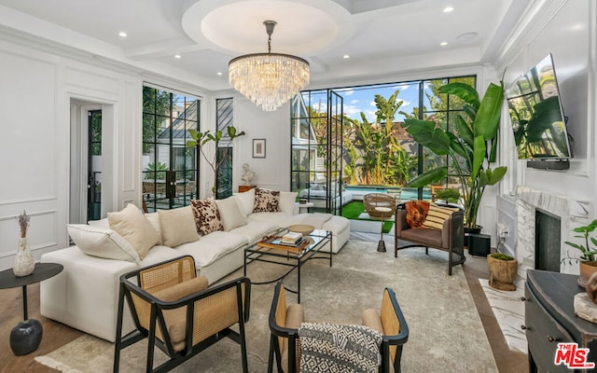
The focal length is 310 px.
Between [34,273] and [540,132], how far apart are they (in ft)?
14.1

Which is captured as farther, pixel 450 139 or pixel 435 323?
pixel 450 139

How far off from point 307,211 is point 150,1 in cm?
449

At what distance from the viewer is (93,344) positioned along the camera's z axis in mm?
2336

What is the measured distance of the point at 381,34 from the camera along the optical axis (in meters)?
4.36

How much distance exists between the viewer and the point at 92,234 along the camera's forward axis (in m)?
2.49

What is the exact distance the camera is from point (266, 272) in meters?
3.87

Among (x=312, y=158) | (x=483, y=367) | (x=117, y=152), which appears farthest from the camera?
(x=312, y=158)

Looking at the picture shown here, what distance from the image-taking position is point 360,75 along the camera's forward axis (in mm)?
5703

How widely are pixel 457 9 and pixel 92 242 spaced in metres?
4.52

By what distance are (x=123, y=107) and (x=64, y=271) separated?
142 inches

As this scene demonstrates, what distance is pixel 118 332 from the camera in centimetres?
192

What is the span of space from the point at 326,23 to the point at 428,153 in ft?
12.2

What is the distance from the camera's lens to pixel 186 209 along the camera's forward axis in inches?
147

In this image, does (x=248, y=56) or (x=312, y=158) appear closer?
(x=248, y=56)

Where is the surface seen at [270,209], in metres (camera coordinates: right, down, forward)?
(-0.51, 0.41, 5.50)

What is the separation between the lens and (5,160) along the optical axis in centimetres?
383

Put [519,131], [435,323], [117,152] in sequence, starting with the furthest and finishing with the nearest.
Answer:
[117,152], [519,131], [435,323]

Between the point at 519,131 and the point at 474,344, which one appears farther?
the point at 519,131

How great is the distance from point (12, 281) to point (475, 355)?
3.36 metres

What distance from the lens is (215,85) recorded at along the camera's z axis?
22.7ft

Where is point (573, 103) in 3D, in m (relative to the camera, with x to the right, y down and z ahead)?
(2.21, -0.66, 2.46)

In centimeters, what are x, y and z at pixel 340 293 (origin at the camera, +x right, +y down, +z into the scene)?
(45, 114, 327)
